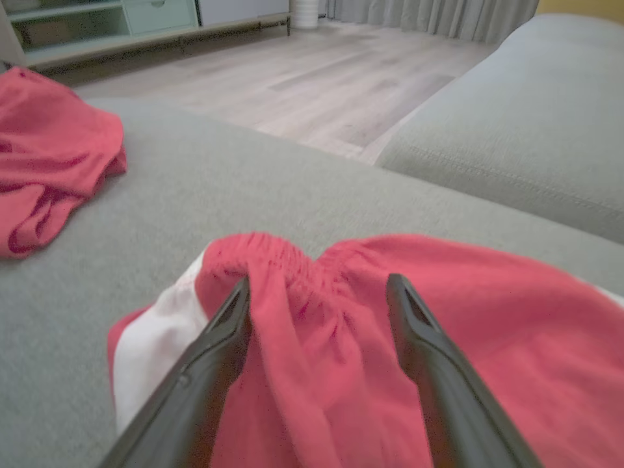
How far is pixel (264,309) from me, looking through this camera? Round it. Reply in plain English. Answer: From the viewpoint of this photo, pixel (264,309) is 10 cm away.
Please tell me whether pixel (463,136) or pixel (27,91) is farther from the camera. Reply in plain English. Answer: Ranking pixel (463,136) and pixel (27,91) by depth, the farther comes out as pixel (463,136).
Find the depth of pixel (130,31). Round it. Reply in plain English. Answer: The depth of pixel (130,31) is 176 cm.
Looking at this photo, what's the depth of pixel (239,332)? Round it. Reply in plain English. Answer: In camera coordinates, pixel (239,332) has a depth of 8 cm.
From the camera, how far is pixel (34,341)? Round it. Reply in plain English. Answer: The estimated depth of pixel (34,341) from the camera is 15 cm.
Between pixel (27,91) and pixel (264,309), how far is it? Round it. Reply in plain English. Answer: The distance separating pixel (264,309) and pixel (27,91) is roughly 32 cm.
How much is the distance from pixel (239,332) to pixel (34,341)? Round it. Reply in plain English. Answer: Straight-line distance, pixel (239,332) to pixel (34,341): 14 cm.
